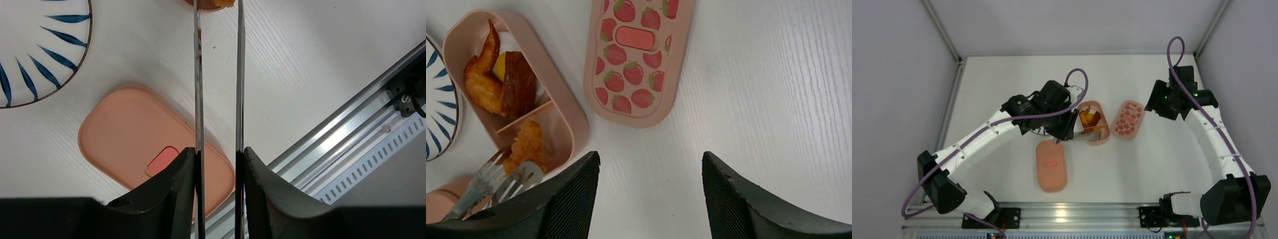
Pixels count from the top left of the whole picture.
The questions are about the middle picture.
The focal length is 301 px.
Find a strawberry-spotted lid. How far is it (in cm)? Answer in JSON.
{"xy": [640, 26], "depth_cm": 29.9}
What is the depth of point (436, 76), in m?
0.386
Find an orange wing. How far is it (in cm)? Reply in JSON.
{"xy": [482, 76], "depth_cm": 34.0}
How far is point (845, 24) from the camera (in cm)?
26.0
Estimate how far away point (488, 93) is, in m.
0.340
